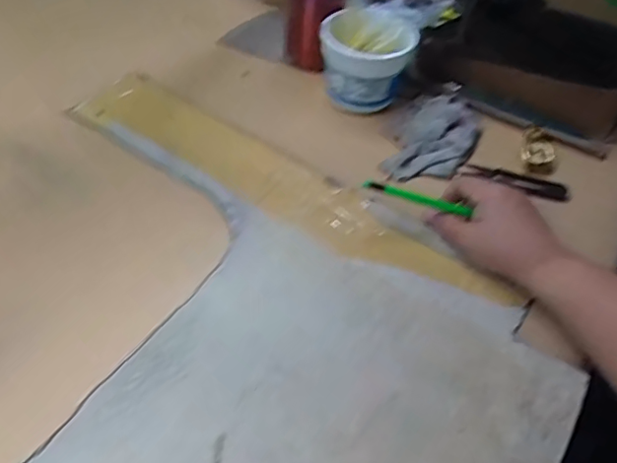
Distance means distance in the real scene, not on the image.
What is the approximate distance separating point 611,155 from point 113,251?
1.577 ft

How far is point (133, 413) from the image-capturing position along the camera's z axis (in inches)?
14.32

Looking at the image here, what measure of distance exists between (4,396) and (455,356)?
30.3cm

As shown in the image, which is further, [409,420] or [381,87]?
[381,87]

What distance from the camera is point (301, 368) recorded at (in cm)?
39.1

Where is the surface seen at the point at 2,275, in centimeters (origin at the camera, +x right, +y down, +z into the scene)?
(-22.8, 3.3, 41.6)

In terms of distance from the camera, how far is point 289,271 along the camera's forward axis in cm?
44.4

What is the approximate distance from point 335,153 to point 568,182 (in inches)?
8.80

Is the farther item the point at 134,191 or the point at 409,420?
the point at 134,191

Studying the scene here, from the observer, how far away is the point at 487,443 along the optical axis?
0.37 metres

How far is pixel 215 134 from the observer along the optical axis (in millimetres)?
549

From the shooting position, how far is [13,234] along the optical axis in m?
0.44

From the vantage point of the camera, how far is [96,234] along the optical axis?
44.9 centimetres

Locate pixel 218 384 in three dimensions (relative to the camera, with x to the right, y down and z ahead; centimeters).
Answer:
(-6.1, 10.3, 38.2)

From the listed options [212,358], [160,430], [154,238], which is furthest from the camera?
[154,238]

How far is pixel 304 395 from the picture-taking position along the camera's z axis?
14.98 inches

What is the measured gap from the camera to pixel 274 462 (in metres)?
0.35

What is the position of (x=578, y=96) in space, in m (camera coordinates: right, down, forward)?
(0.268, -0.135, 0.555)

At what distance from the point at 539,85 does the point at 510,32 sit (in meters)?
0.13

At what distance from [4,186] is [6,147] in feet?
0.20

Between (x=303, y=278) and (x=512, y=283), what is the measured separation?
162 millimetres

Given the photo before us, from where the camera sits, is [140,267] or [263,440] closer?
[263,440]

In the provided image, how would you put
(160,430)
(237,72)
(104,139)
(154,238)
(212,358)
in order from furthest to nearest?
(237,72) → (104,139) → (154,238) → (212,358) → (160,430)
